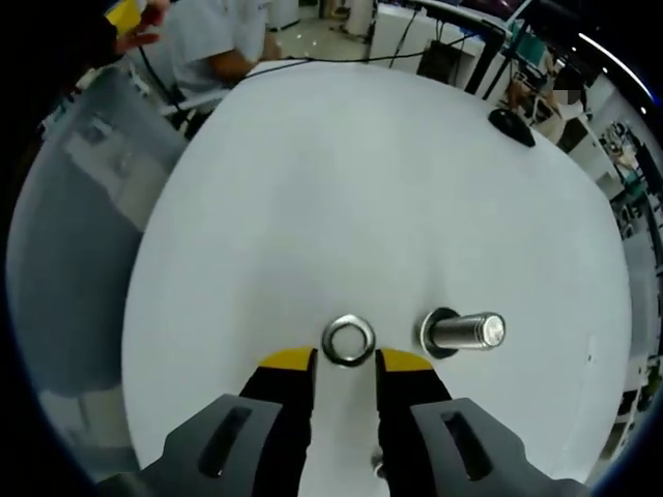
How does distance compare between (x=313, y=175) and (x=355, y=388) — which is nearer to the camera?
(x=355, y=388)

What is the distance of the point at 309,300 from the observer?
14.3 cm

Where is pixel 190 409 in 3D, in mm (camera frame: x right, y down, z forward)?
(-113, 119, 106)

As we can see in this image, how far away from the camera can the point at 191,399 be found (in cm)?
11.0

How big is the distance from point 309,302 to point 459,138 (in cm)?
25.5

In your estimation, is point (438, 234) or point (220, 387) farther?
point (438, 234)

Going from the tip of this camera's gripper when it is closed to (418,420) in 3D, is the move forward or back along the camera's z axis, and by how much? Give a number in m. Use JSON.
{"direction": "back", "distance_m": 0.075}

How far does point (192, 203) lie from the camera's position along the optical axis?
16.5 cm

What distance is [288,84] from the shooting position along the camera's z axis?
9.36 inches

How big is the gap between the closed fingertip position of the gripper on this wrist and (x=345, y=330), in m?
0.016

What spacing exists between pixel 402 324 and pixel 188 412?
0.180 m

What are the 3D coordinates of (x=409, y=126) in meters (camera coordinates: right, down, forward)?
(0.082, -0.145, 0.213)

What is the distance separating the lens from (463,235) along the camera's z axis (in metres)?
0.168

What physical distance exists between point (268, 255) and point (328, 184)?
0.247 feet

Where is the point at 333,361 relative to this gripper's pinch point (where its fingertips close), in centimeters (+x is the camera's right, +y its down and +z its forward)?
(-0.7, 0.8, 0.4)

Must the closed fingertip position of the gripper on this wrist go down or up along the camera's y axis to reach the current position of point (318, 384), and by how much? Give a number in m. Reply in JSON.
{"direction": "down", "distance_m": 0.023}

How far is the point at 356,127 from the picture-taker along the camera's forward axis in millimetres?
204

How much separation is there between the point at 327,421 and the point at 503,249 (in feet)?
0.683

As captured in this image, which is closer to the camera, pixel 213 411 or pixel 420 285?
pixel 213 411

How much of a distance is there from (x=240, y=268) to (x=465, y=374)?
0.187 metres

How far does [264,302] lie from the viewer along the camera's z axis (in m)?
0.141

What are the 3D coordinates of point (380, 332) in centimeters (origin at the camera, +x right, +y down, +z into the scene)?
(2.8, 5.3, 13.8)

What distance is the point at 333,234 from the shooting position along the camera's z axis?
16.1 centimetres

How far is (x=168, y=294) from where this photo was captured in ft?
0.447

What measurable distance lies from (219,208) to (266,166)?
5.7 centimetres

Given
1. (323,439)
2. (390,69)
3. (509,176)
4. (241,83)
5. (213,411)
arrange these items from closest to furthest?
(213,411) < (323,439) < (509,176) < (241,83) < (390,69)

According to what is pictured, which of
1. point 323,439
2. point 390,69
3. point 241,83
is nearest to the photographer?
point 323,439
